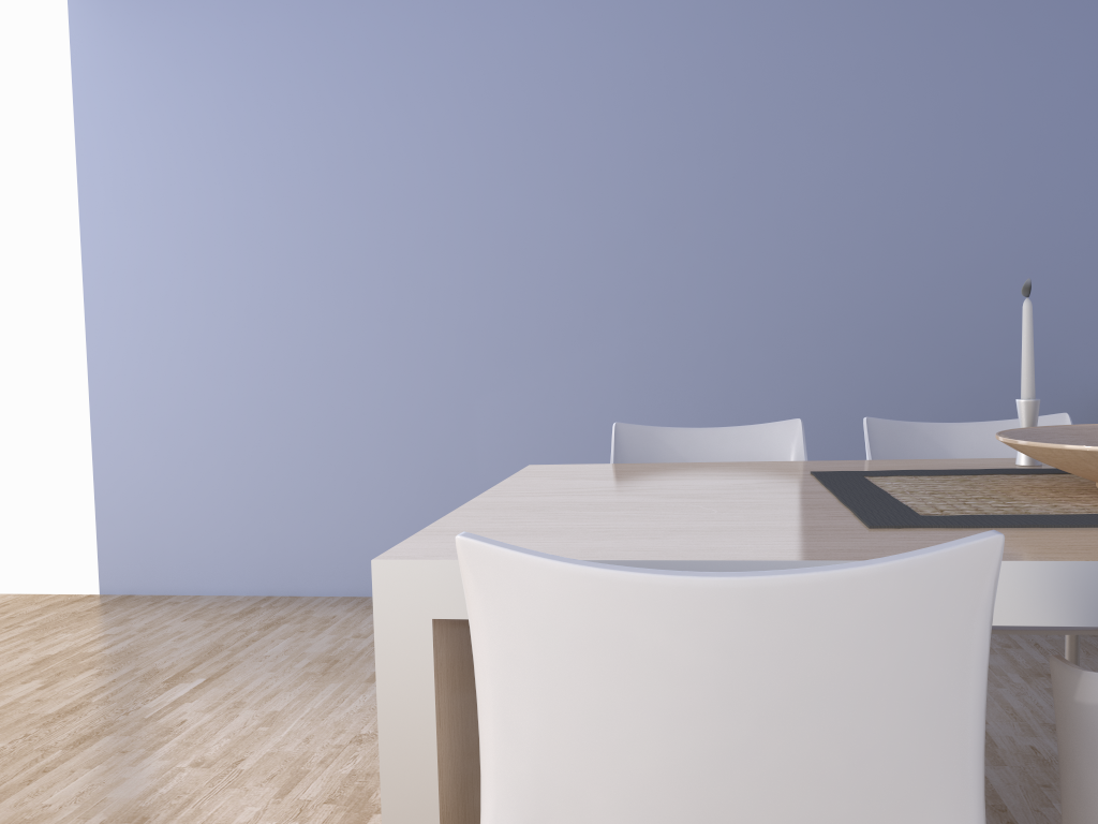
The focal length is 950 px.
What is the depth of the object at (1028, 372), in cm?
177.2
